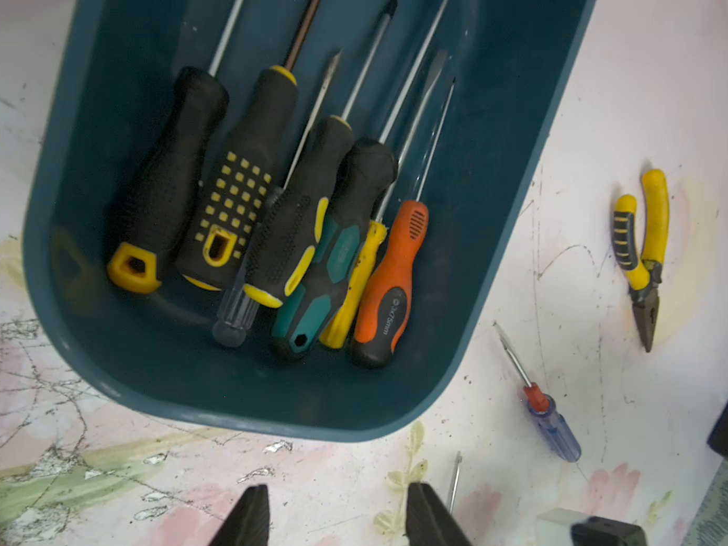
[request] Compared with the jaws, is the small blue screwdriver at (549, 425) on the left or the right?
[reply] right
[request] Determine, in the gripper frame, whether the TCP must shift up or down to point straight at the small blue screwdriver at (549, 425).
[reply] down
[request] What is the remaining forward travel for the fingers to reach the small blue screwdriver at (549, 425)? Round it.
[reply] about 6 in
